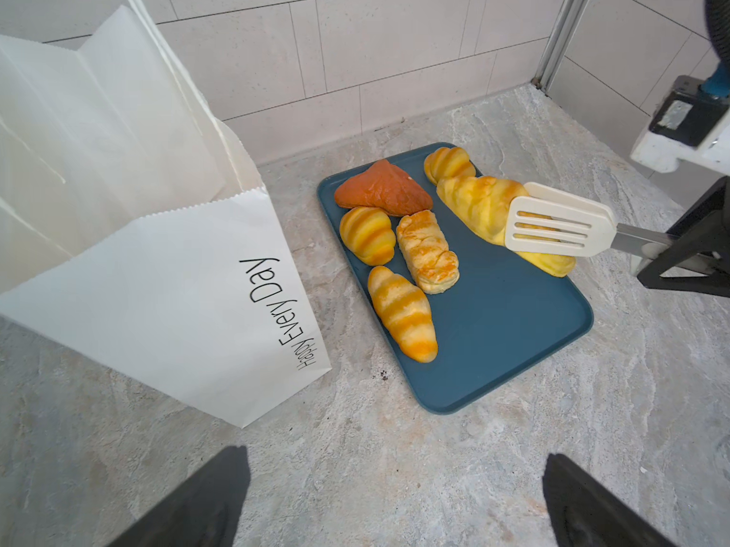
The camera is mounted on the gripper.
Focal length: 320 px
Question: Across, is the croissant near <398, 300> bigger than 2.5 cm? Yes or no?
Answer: yes

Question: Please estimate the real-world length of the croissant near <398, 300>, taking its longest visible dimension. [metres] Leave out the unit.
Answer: 0.130

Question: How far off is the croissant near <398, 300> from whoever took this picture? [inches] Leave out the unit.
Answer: 15.6

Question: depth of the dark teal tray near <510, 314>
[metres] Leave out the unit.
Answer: 0.434

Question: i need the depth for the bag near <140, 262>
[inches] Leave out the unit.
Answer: 5.8

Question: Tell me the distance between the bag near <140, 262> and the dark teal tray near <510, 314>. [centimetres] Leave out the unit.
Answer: 39.7

